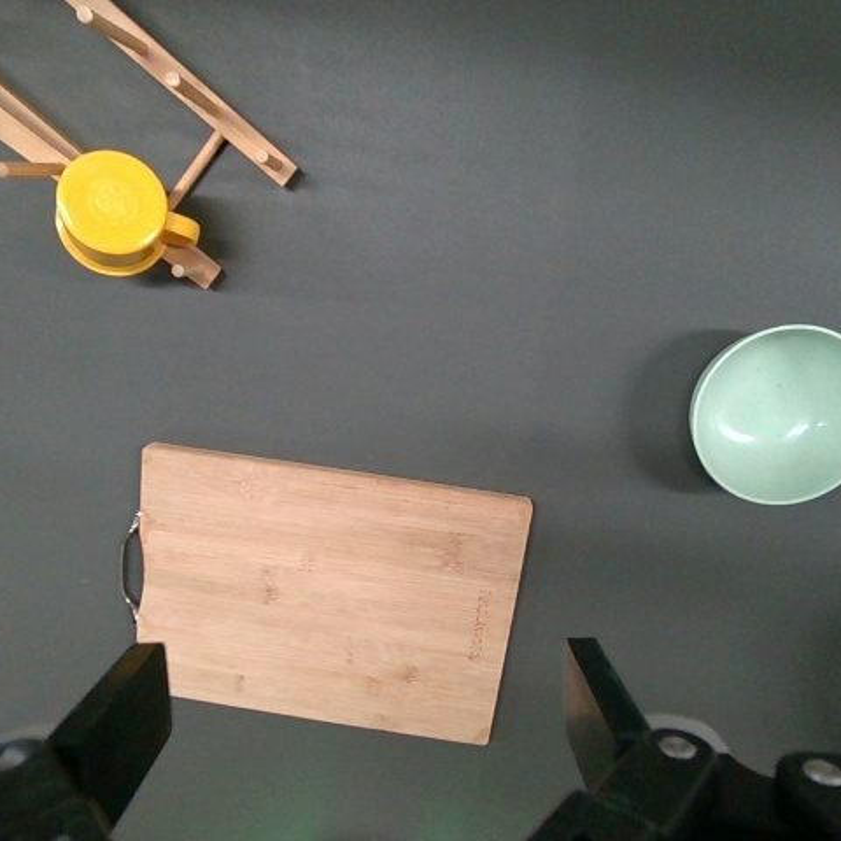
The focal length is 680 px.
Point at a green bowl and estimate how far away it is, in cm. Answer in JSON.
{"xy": [785, 403], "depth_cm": 53.4}
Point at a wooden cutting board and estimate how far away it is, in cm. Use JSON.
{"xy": [323, 594], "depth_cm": 59.3}
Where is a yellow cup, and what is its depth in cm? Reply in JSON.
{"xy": [116, 223], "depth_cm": 44.0}
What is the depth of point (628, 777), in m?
0.10
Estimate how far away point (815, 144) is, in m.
0.50
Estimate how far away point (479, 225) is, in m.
0.53
